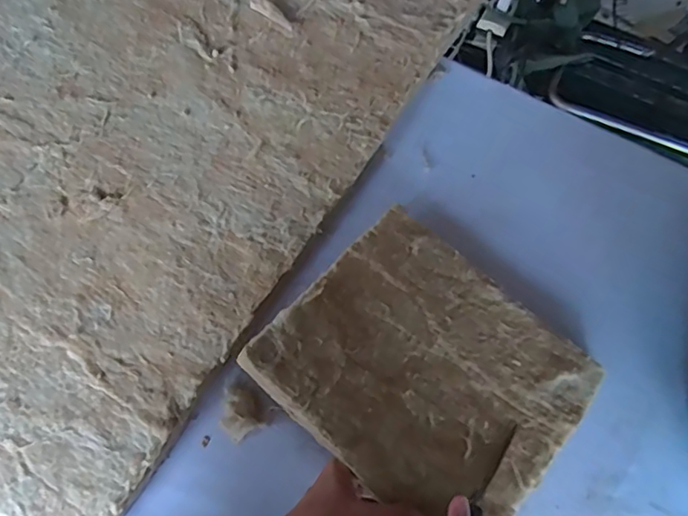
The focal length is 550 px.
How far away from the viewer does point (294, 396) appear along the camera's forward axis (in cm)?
45.4

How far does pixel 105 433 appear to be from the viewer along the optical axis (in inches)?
18.63

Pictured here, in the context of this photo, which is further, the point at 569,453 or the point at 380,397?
the point at 569,453

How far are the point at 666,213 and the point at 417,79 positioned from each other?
289 mm

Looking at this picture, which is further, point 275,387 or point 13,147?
point 13,147

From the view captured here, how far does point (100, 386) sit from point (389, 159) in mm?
376

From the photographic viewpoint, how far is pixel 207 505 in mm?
494

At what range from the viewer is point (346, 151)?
1.900ft

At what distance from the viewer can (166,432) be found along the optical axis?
47.2cm

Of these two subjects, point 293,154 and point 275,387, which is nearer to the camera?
point 275,387

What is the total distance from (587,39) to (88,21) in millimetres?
1013

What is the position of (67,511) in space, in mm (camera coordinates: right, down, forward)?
(-244, 223, 454)

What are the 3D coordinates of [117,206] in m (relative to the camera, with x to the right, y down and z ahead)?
(-0.239, -0.053, 0.550)

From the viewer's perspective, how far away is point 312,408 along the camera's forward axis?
17.75 inches

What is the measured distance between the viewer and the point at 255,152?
579mm

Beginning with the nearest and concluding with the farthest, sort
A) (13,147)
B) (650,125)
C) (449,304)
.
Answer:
1. (449,304)
2. (13,147)
3. (650,125)

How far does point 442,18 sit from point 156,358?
49.3cm

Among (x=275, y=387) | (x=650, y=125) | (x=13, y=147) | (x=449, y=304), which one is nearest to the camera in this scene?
(x=275, y=387)

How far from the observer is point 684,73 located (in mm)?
1205

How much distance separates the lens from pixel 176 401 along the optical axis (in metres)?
0.484

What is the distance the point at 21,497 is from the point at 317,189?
15.67 inches

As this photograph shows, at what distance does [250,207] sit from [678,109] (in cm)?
95.5

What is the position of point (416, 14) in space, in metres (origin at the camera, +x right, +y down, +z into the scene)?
(0.081, -0.283, 0.648)
